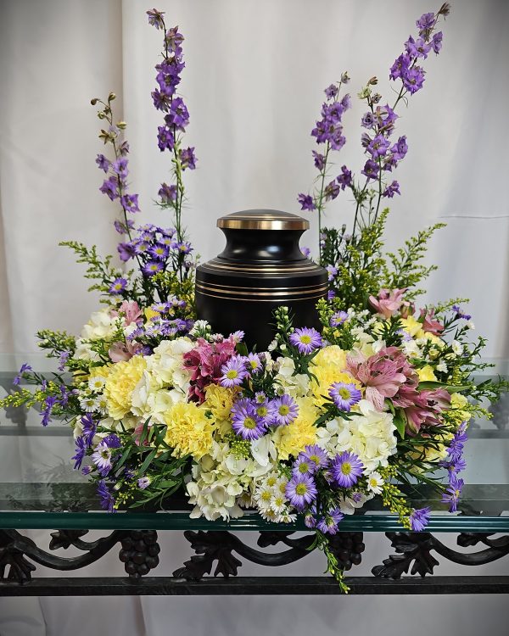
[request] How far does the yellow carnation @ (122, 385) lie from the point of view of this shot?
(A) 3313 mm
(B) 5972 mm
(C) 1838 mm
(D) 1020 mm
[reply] D
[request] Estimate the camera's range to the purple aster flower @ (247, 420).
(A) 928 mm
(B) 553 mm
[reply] A
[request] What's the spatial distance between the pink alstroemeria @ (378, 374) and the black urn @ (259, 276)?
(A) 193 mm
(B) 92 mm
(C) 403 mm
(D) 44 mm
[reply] A
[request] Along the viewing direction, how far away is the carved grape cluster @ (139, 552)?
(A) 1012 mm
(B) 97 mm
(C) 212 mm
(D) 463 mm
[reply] A
